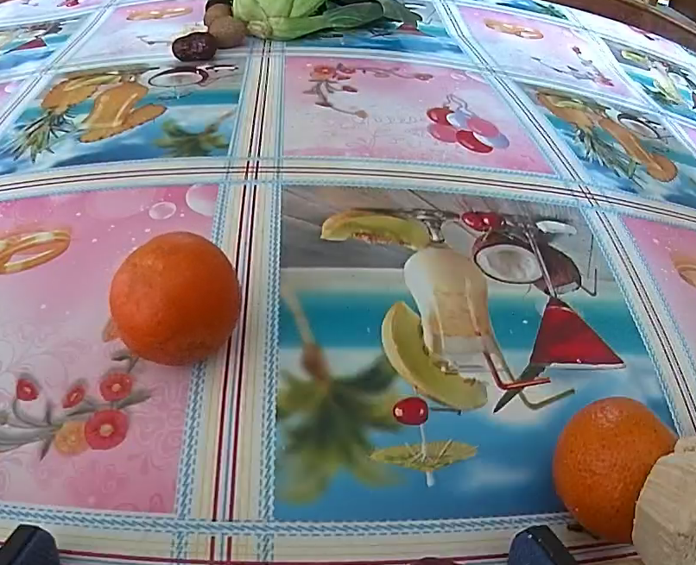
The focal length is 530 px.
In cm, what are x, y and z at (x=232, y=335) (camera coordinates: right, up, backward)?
(-3.2, -1.5, -14.6)

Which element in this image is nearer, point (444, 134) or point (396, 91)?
point (444, 134)

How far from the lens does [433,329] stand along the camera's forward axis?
0.155 metres

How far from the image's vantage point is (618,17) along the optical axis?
1135 mm

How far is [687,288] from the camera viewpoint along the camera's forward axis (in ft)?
0.625

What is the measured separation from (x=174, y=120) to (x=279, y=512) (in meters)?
0.193

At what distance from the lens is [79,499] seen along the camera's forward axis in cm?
10.5

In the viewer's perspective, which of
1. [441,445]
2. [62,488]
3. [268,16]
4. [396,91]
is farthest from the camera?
[268,16]

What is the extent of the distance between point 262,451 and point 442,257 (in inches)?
3.62

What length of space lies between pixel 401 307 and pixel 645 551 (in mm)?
98

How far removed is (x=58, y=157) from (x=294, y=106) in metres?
0.113

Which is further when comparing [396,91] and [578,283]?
[396,91]

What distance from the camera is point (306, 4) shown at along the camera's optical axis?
12.44 inches

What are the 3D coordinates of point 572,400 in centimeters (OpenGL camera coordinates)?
(6.6, -3.1, -14.2)

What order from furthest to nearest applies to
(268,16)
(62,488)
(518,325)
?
(268,16), (518,325), (62,488)

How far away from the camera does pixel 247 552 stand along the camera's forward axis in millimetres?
102

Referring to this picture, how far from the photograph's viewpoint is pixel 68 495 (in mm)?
105

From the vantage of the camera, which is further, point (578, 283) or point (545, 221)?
point (545, 221)

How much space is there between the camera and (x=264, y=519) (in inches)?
4.26

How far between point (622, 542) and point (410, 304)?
0.091 meters

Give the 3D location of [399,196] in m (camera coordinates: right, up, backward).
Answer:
(0.020, 0.033, -0.202)

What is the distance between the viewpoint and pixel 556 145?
0.842 ft
